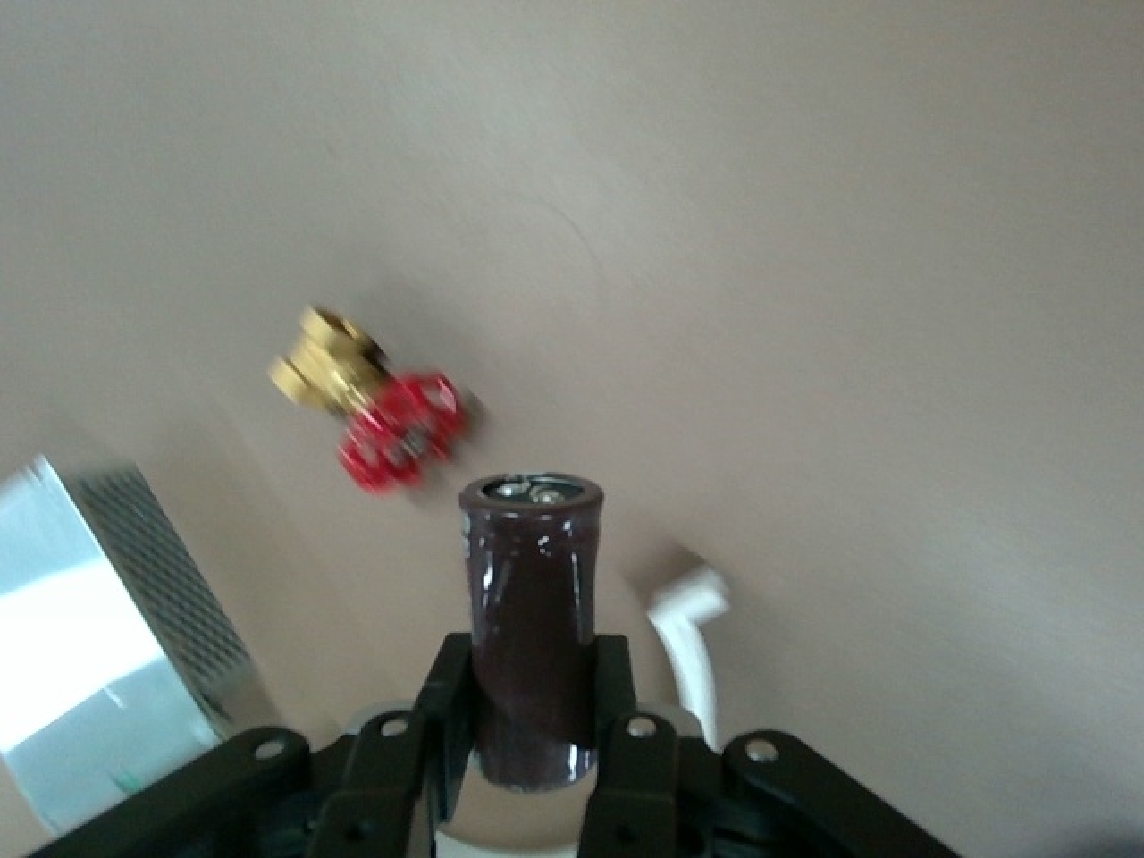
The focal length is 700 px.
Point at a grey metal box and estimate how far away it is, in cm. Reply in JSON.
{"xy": [108, 626], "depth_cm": 27.7}
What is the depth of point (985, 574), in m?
0.258
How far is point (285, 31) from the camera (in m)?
0.281
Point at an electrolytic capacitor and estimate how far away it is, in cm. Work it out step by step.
Location: (531, 626)
Opposite edges: (531, 474), (531, 790)
Apparent size = 790 - 474 = 316 px
Physical size ≈ 6.6 cm
Depth = focal length × physical size / apparent size = 700 × 6.6 / 316 = 14.6 cm
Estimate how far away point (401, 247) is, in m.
0.282
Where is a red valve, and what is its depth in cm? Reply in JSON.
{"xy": [395, 429], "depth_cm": 24.5}
